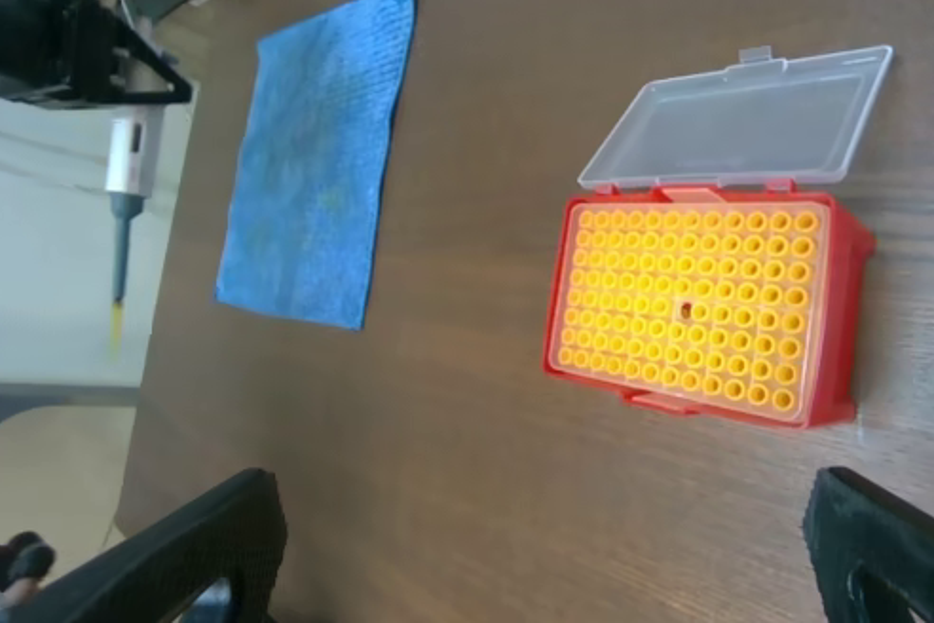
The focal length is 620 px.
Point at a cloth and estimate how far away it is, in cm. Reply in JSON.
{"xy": [295, 268], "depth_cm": 58.6}
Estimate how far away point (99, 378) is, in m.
1.617
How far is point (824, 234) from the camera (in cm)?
21.8
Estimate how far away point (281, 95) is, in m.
0.659
